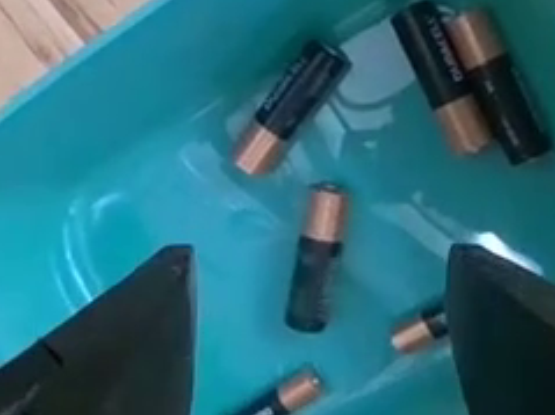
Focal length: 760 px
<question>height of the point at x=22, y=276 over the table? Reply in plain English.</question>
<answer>Its height is 0.029 meters.</answer>
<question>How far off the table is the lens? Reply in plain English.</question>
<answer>It's 0.254 meters up.</answer>
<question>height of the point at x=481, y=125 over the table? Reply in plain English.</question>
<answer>Its height is 0.015 meters.</answer>
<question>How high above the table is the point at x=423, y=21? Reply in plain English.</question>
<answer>Its height is 0.017 meters.</answer>
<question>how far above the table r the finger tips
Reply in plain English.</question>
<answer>I'd estimate 0.148 meters.</answer>
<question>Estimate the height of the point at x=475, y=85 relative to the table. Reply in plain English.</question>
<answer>It's 0.016 meters up.</answer>
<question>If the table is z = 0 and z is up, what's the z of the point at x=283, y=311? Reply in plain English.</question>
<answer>Its height is 0.000 meters.</answer>
